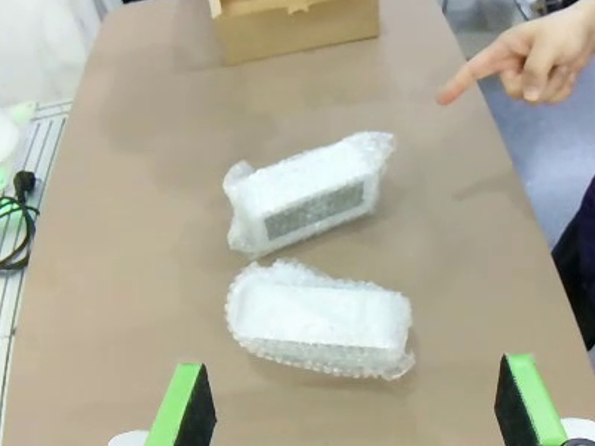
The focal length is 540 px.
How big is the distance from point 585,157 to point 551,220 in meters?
0.34

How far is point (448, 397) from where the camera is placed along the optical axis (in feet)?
1.49

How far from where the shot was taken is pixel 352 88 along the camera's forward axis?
72.1cm

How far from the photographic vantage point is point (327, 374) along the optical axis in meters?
0.48

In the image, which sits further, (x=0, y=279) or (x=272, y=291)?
(x=0, y=279)

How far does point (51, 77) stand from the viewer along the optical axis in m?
2.03

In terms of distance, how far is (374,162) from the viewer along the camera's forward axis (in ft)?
1.74

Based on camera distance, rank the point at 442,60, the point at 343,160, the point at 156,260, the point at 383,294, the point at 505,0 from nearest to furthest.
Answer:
1. the point at 383,294
2. the point at 343,160
3. the point at 156,260
4. the point at 442,60
5. the point at 505,0

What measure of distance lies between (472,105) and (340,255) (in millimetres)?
286

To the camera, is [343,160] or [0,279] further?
[0,279]

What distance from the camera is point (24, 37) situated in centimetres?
184.0

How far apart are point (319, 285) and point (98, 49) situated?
653 millimetres

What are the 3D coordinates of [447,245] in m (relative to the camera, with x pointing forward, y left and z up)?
(0.552, -0.157, -0.024)

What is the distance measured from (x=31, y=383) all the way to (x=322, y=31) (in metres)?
0.61

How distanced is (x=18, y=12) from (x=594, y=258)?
2.01 m

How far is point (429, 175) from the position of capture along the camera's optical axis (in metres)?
0.61

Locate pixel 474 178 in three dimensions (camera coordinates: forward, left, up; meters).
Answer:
(0.600, -0.203, 0.052)

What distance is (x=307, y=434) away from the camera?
45.2 centimetres

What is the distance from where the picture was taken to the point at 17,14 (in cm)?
174.9

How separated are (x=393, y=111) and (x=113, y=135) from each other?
386mm

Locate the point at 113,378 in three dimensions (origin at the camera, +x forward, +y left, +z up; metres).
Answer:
(0.506, 0.186, -0.155)

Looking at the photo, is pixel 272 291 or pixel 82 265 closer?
pixel 272 291

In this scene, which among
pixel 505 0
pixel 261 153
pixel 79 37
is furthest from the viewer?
pixel 505 0
